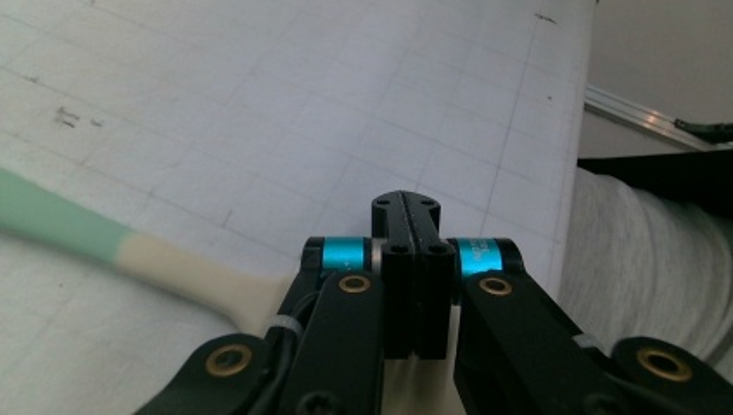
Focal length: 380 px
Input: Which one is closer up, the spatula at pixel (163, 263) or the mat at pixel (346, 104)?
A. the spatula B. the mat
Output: A. the spatula
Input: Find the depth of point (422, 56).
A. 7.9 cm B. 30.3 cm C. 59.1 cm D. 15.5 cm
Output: D. 15.5 cm
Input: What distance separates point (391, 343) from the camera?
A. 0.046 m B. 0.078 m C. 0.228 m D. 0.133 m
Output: B. 0.078 m
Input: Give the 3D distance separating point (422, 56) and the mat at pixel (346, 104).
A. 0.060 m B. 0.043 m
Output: B. 0.043 m
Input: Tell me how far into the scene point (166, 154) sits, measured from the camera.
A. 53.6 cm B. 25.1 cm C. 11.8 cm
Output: C. 11.8 cm
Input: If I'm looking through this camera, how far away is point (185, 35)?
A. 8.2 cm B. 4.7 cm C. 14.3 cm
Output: C. 14.3 cm
